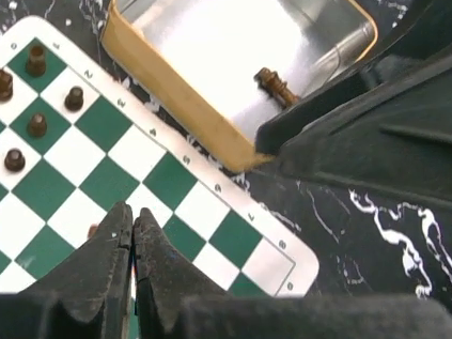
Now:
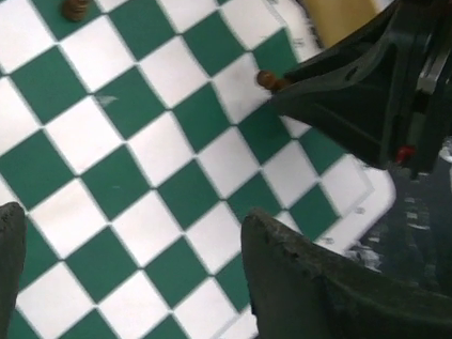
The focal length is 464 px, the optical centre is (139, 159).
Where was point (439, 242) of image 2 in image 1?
[381, 289]
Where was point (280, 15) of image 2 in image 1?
[160, 143]
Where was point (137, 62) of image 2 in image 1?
[46, 222]
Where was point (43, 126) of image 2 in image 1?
out of view
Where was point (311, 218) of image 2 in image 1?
hidden
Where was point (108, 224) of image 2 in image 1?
out of view
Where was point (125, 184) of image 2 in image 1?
hidden
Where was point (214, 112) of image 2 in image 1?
hidden
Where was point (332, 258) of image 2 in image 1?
on the gripper
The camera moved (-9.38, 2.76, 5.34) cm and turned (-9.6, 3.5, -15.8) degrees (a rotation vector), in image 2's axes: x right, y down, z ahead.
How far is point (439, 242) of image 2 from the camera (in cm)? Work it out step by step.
Match in image 1: (381, 289)
Lens distortion: too large to triangulate
Estimated depth ≈ 38.9 cm
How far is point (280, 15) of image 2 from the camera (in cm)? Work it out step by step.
Match in image 1: (160, 143)
Lens distortion: small
Corrected for the turn = (160, 143) rotated by (9.6, -3.5, 15.8) degrees = (147, 68)
Disparity in x = 147 − 280 = -133 px
Pixels from centre = 147 − 139 = 8 px
Depth = (focal length × move right − pixels from centre × move ahead) / disparity = (464 × (-9.38) − 8 × 5.34) / (-133) = (-4352.32 − 42.72) / (-133) = -4395.04 / (-133) = 33.0 cm
